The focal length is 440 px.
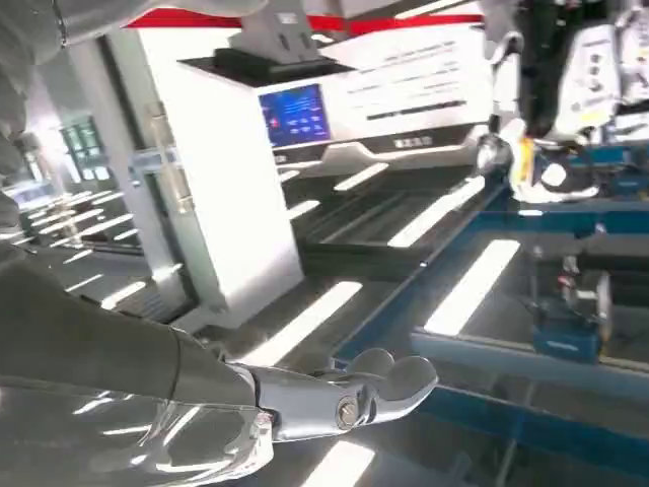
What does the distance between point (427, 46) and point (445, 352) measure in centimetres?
572.9

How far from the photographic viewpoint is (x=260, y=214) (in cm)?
380.5

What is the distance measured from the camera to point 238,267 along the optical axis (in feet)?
11.928

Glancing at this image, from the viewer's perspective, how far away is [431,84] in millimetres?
7002

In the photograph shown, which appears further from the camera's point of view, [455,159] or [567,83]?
[455,159]

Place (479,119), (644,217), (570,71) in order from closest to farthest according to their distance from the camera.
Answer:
(570,71)
(644,217)
(479,119)

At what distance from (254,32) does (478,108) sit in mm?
6273

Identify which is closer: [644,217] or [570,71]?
[570,71]

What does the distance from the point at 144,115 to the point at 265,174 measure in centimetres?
107.4

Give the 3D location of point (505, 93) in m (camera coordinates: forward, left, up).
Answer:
(1.631, -0.667, 0.553)

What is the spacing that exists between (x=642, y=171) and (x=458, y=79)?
3719 mm

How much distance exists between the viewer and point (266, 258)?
3.885 meters

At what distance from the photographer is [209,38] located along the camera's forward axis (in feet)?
10.953

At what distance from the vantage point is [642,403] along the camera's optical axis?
6.442ft

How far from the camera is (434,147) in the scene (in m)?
7.329

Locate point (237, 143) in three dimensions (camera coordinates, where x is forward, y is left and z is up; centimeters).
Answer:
(359.0, 71.3, 81.9)

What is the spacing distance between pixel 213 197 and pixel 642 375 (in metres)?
2.866

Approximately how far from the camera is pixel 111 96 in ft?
11.195

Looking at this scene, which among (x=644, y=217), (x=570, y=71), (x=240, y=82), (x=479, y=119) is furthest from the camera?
(x=479, y=119)

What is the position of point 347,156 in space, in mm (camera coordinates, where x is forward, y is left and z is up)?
(8289, -422, 1631)

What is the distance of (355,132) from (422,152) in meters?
1.311

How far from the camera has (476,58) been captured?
6549mm

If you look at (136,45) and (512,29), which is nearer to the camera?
(512,29)
